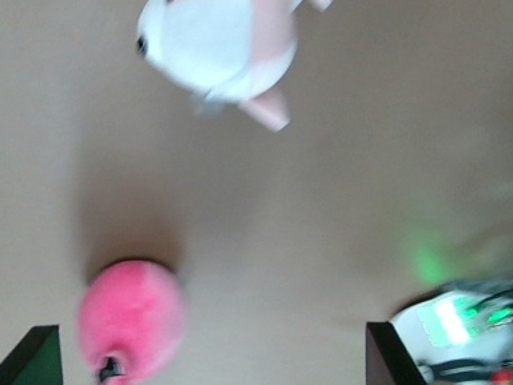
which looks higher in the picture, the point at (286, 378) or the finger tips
In the picture, the finger tips appear higher than the point at (286, 378).
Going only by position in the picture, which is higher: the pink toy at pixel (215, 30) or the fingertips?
In the picture, the pink toy at pixel (215, 30) appears higher than the fingertips.
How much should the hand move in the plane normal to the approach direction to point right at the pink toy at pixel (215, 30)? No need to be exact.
Move 9 mm left and 114 mm up.
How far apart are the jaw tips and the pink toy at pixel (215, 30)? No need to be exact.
Estimated at 234 mm.
